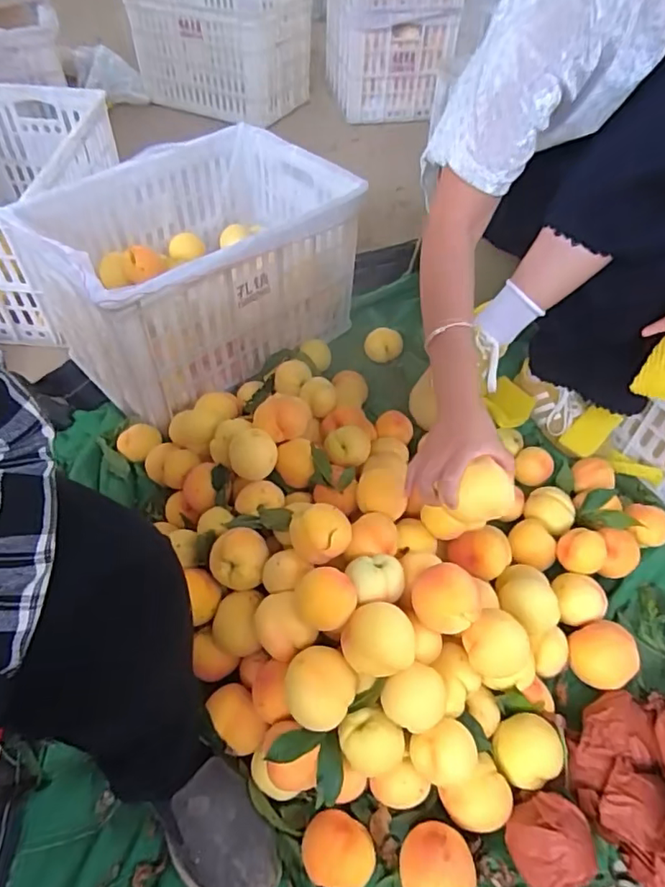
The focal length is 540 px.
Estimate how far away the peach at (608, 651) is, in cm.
69.1
